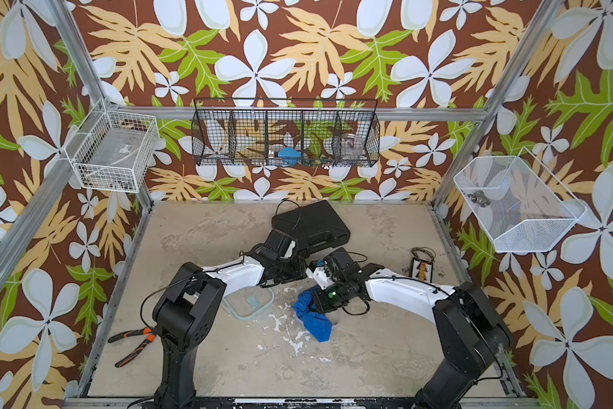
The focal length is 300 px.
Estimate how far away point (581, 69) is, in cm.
67.2
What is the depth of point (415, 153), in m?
1.088
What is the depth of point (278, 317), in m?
0.924
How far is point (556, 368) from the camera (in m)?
0.726
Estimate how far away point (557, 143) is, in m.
0.725
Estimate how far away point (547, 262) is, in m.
0.750
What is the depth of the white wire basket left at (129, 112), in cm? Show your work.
Opposite edges: (103, 110), (155, 115)
Physical size ≈ 15.0 cm
Size in the image = √((155 - 103)² + (115 - 110)²) = 52 px
Distance from the camera = focal length · physical size / size in the image = 300 · 15.0 / 52 = 86.5 cm
